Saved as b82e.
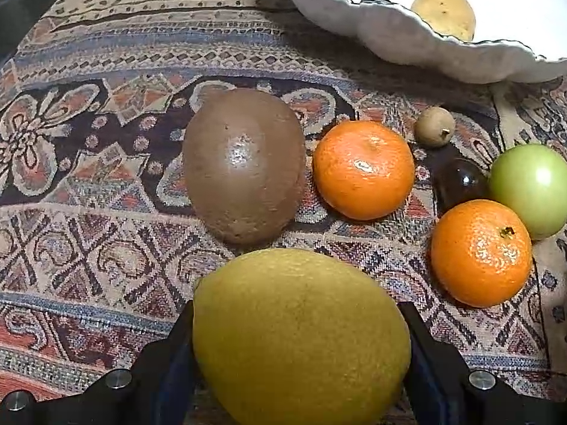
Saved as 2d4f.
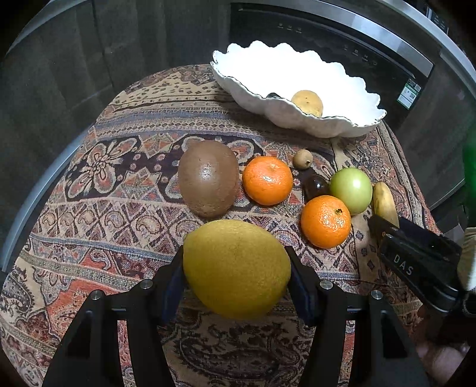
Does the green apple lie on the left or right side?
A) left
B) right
B) right
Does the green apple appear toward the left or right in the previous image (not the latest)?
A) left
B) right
B) right
